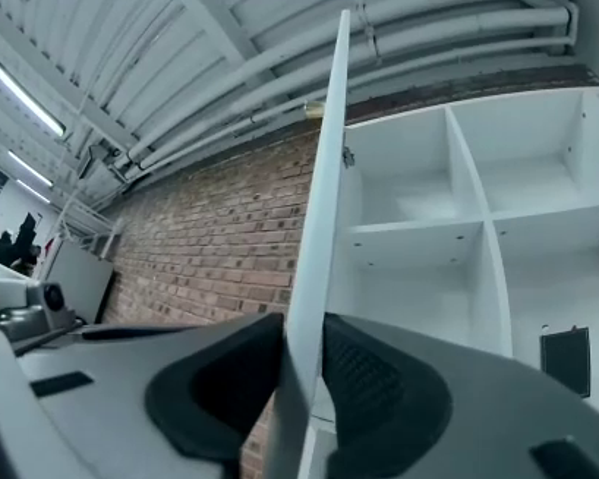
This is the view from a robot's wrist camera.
camera depth of the open cabinet door at 317,235: 11.0 cm.
viewer distance to the spot at 135,232: 188.8 cm.
distance camera to the spot at 129,210: 233.7 cm.
camera range to the spot at 259,156: 130.8 cm.
the spot at 482,164 depth (from camera): 53.0 cm.
further back: the spot at 451,156 or the spot at 315,16: The spot at 315,16.
